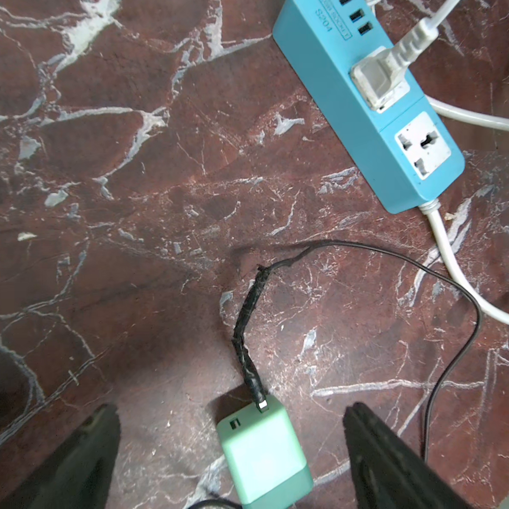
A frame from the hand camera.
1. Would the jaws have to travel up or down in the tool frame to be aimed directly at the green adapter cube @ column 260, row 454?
down
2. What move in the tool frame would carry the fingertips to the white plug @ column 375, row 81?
0.090 metres right; 0.097 metres up; 0.142 metres forward
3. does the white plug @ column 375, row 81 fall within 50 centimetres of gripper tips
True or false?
true
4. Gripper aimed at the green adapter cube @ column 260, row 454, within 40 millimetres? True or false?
false
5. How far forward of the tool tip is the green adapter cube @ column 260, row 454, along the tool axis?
0.029 metres
